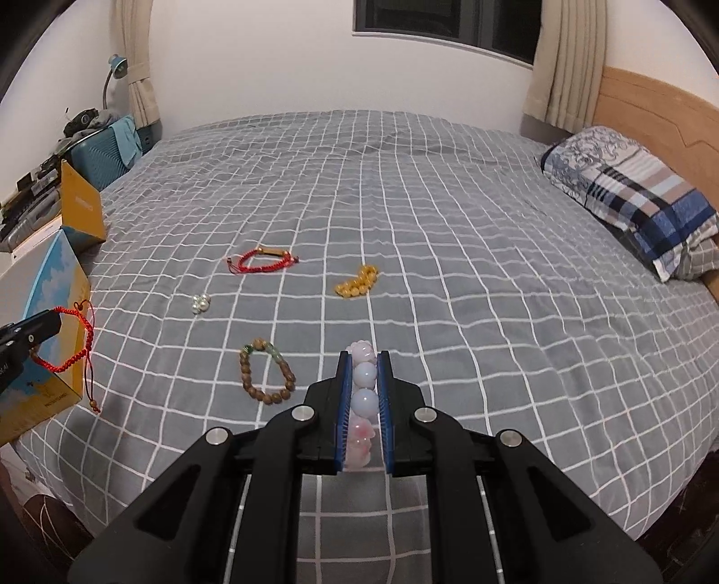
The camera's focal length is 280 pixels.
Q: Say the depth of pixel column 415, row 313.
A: About 29.6 centimetres
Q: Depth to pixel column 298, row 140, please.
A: About 81.2 centimetres
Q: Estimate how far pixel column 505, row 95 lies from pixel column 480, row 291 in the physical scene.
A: About 114.1 centimetres
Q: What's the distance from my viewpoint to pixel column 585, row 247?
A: About 42.9 centimetres
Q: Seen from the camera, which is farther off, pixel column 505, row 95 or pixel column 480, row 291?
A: Pixel column 505, row 95
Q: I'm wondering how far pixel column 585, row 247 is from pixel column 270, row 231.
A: About 59.6 centimetres
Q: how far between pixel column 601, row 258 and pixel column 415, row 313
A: About 43.5 centimetres
